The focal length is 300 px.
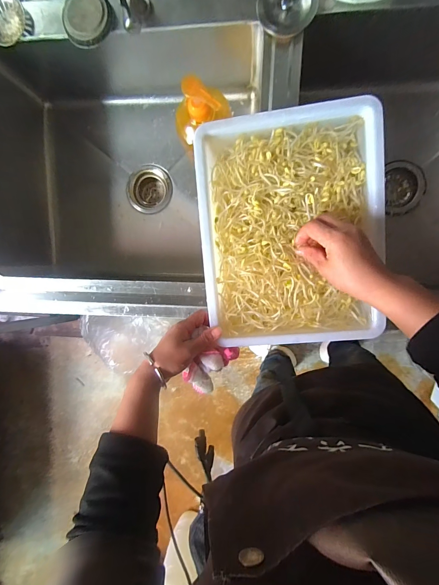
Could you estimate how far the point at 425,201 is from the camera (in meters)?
0.677

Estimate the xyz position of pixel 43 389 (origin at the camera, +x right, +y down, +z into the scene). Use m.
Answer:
(-0.831, 0.458, 1.323)

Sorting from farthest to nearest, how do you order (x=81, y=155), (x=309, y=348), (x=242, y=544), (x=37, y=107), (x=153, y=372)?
(x=309, y=348), (x=81, y=155), (x=37, y=107), (x=153, y=372), (x=242, y=544)

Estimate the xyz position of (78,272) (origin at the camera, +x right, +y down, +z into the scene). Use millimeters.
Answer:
(-376, -49, 768)

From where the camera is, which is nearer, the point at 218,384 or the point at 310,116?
the point at 310,116

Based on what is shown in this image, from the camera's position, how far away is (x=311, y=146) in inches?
16.70

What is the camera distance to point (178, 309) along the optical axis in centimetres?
53.2

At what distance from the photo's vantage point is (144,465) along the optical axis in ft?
1.132

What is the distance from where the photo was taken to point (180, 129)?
0.516 m

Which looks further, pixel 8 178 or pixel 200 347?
pixel 8 178

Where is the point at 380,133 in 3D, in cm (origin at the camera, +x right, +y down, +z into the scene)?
(20.1, -19.8, 39.5)

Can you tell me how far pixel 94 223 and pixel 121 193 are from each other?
0.125 metres

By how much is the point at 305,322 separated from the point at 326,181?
0.650 ft

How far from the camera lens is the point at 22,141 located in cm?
62.4

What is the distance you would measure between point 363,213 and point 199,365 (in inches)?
12.24

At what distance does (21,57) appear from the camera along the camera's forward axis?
589 mm

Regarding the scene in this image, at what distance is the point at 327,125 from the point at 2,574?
87.27 inches

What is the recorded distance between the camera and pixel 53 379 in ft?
4.346

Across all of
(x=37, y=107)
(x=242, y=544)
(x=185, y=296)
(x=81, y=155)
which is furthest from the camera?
(x=81, y=155)

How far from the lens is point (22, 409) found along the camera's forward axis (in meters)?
1.336

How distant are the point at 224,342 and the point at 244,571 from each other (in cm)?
29.5

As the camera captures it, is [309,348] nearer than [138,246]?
No

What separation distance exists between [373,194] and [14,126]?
683 mm
